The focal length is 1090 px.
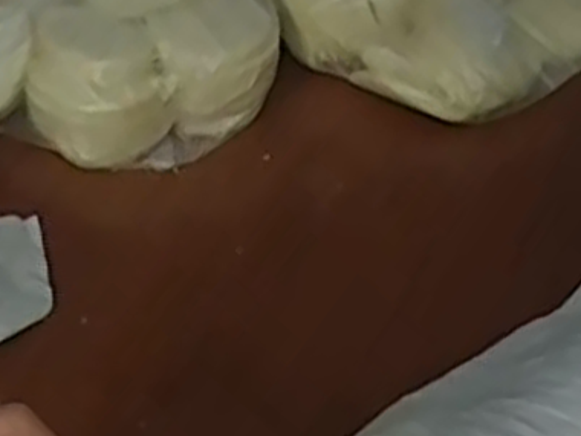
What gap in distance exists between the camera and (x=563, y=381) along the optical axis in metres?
0.30

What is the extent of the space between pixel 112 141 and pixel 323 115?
0.304 feet

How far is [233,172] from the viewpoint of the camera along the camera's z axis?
449mm

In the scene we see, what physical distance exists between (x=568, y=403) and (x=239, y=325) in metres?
0.13

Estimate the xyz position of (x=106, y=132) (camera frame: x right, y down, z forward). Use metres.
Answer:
(-0.071, -0.033, 0.427)

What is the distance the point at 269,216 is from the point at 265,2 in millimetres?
92

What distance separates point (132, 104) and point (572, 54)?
19.2cm

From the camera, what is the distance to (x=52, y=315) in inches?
15.43

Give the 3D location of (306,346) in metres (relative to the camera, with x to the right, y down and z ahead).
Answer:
(0.006, 0.045, 0.382)

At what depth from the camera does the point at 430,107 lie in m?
0.46

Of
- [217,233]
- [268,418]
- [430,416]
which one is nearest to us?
[430,416]

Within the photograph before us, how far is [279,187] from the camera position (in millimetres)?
435

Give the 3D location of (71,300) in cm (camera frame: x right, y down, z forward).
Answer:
(-8.0, 3.0, 39.9)

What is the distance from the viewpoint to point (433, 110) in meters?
0.46

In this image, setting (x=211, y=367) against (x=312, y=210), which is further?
(x=312, y=210)

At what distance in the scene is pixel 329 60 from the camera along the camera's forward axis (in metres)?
0.47

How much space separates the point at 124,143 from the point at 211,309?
0.08 m

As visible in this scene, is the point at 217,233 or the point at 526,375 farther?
the point at 217,233

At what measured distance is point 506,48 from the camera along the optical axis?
45.8cm

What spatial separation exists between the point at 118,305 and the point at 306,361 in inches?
2.86

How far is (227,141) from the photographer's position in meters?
0.46

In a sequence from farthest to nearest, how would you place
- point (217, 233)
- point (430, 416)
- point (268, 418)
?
point (217, 233), point (268, 418), point (430, 416)

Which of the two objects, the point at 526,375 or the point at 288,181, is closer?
the point at 526,375
